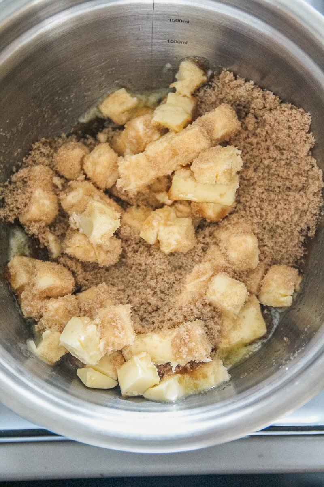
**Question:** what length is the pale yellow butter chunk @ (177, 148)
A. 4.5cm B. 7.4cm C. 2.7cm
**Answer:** B.

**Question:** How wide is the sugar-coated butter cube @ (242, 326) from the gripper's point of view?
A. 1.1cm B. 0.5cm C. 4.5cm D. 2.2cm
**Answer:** D.

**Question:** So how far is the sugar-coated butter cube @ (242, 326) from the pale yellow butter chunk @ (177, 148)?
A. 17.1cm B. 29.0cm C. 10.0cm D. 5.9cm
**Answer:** C.

